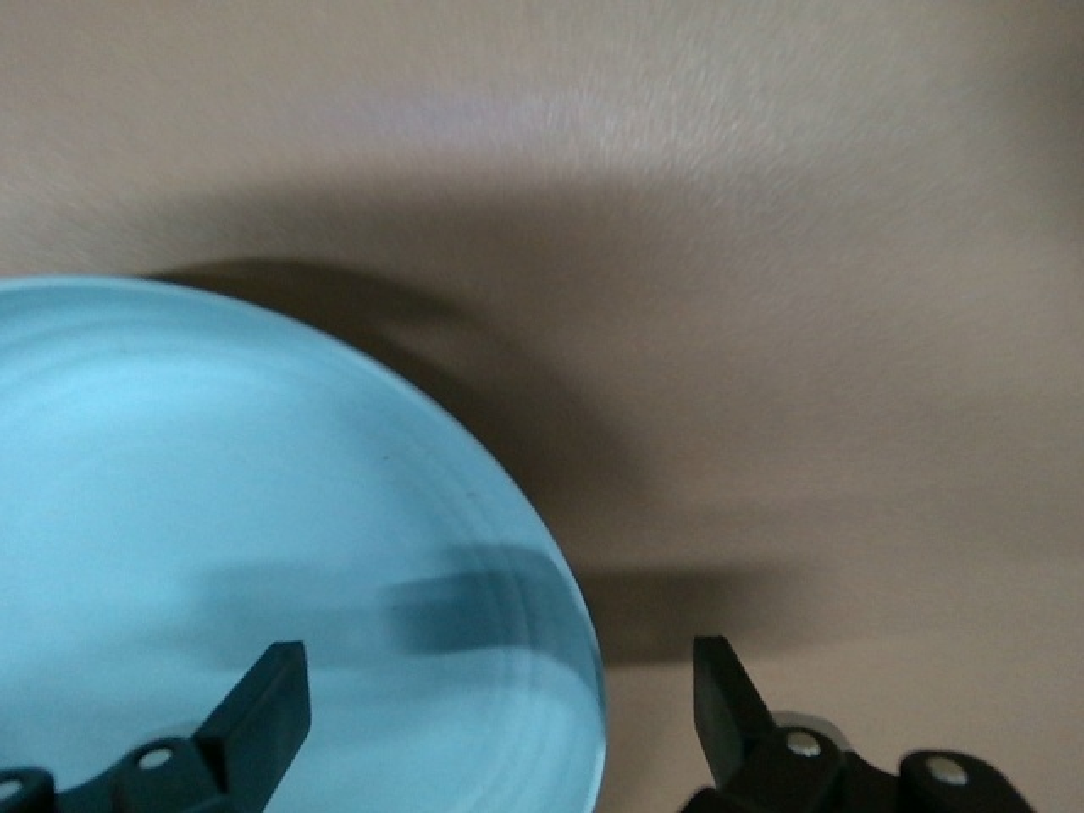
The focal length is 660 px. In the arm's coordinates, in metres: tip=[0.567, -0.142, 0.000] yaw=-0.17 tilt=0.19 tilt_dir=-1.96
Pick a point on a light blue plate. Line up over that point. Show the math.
Light blue plate: pixel (227, 486)
Where the gripper would land: (504, 635)
Error right in the picture ≈ -0.068 m
Error up in the picture ≈ 0.040 m
Picture right, in the arm's axes = (cos(yaw), sin(yaw)) = (cos(-0.17), sin(-0.17)) = (0.986, -0.169)
Picture up, in the arm's axes = (-sin(yaw), cos(yaw)) = (0.169, 0.986)
Move = error right * picture right + error up * picture up = -0.068 * (0.986, -0.169) + 0.040 * (0.169, 0.986) = (-0.060, 0.051) m
Target = tip + move = (0.567, -0.142) + (-0.060, 0.051) = (0.507, -0.091) m
Distance to move = sqrt((-0.060)^2 + 0.051^2) = 0.079 m
Lined up to begin with (within 0.02 m)? 0.079 >= 0.02, so no
